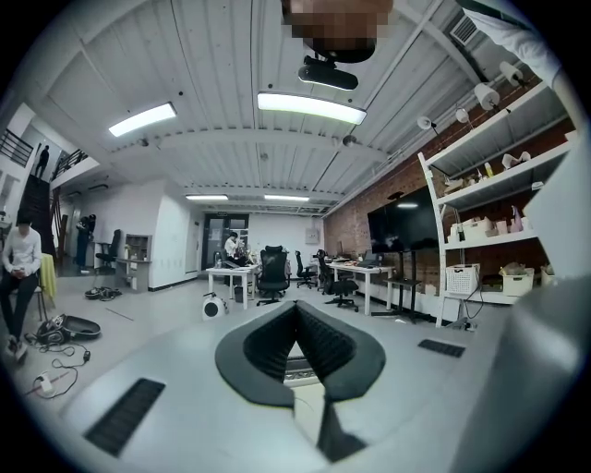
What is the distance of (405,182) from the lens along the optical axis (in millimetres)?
1831

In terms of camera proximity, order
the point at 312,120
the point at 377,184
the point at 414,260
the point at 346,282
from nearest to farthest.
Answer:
the point at 414,260 → the point at 312,120 → the point at 346,282 → the point at 377,184

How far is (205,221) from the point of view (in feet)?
15.692

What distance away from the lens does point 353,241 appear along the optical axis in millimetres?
3406

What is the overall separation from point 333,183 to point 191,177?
374.2 cm

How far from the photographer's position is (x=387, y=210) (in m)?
1.787

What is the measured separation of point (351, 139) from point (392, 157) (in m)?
1.083

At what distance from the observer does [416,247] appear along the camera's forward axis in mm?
1296

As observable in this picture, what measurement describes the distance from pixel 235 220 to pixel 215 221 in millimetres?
805

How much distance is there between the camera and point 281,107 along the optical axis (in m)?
1.140

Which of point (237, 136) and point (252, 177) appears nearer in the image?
point (237, 136)

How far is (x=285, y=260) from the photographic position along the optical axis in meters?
2.706

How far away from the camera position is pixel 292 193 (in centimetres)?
388.0

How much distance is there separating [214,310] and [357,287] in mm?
2195

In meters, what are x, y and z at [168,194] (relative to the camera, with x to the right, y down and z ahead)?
(-3.264, -1.036, 2.803)

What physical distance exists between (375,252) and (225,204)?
14.772 feet

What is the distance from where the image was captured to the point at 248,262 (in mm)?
2840

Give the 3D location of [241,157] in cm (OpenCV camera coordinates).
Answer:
(-104.4, -152.5, 245.2)

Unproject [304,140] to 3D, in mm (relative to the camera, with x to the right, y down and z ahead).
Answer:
(156, -1437, 1893)

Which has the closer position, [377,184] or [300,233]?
[377,184]

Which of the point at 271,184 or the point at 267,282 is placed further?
the point at 271,184

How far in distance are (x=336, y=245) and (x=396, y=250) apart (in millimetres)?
2723

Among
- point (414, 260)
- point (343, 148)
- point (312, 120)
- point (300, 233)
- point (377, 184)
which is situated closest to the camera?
point (414, 260)
